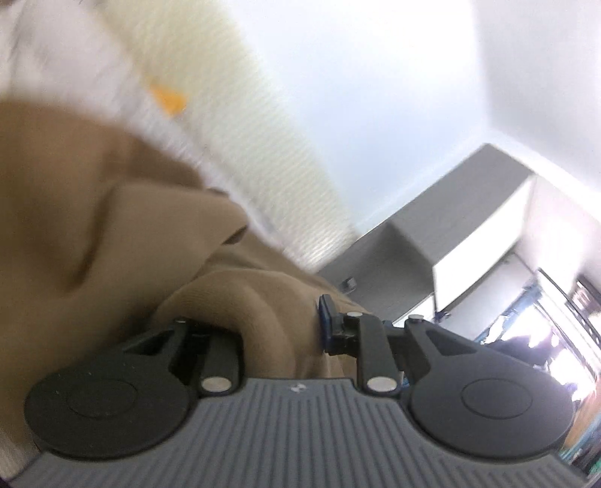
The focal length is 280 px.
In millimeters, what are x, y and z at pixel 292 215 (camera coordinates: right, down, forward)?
(-48, -121, 1464)

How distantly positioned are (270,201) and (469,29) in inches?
72.06

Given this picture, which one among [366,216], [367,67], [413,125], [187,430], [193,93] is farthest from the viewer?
[366,216]

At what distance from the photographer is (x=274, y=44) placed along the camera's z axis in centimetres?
98.1

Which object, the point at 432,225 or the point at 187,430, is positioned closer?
the point at 187,430

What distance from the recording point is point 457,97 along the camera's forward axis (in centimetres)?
161.7

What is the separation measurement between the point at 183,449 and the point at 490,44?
8.163 ft

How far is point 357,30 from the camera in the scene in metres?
1.08

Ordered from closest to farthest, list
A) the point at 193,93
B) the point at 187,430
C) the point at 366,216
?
the point at 187,430
the point at 193,93
the point at 366,216

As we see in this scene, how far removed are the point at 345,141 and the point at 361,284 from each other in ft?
3.69

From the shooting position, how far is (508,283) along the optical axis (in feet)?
7.77

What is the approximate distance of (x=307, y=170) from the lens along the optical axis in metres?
1.35

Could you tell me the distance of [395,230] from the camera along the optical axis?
6.404 ft

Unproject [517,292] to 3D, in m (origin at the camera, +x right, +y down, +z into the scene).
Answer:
(2.248, 0.565, 2.270)

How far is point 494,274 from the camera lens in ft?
8.15

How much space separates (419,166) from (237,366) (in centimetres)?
204.5

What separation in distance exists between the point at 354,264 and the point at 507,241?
1.50m

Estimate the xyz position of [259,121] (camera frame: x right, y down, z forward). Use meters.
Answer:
(-0.177, -0.485, 1.093)

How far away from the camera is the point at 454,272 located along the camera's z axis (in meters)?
1.80

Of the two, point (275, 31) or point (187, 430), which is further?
point (275, 31)

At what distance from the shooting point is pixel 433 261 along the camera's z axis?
1.61 meters

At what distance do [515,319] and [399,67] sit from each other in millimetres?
2543
